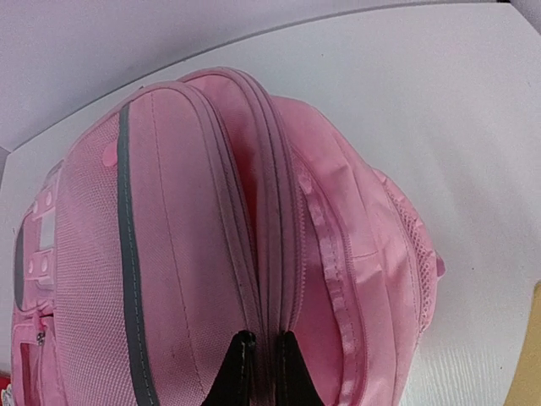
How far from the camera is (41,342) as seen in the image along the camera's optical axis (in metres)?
0.174

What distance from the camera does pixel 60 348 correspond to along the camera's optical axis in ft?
0.503

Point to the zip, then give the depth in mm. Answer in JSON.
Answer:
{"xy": [265, 342], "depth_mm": 92}

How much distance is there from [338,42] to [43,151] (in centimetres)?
53.9

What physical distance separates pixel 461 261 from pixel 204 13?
1.479 feet

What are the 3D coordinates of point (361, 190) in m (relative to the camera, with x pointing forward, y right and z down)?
(0.183, 0.065, -0.005)

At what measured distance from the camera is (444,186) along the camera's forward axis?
26.0cm

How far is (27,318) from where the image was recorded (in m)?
0.188

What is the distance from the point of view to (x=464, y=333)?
209 mm

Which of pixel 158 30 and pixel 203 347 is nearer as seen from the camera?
pixel 203 347

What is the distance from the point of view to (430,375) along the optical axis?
204 millimetres

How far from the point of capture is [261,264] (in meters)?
0.111

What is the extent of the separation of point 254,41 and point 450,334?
44.5 cm

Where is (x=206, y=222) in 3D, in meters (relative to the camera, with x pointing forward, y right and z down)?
(0.140, -0.027, 0.012)

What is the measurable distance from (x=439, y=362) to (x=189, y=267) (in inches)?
9.71

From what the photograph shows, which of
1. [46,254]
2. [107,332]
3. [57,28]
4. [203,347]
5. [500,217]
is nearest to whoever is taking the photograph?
[203,347]

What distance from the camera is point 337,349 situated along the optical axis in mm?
143

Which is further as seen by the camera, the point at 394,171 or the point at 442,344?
the point at 394,171
